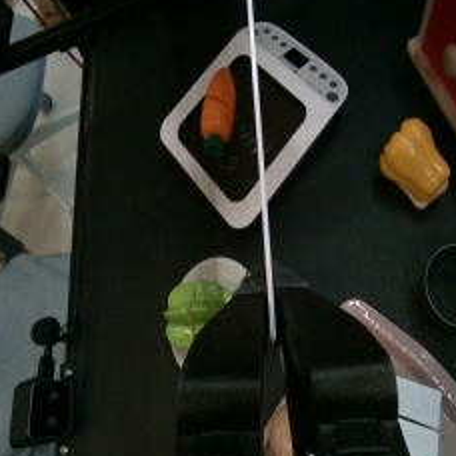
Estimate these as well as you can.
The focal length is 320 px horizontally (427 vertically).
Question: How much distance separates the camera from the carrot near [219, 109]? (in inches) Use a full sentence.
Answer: Seen from the camera, the carrot near [219, 109] lies at a depth of 12.0 inches.

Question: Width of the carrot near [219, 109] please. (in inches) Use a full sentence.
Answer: To grasp the carrot near [219, 109], the gripper must open about 1.2 inches.

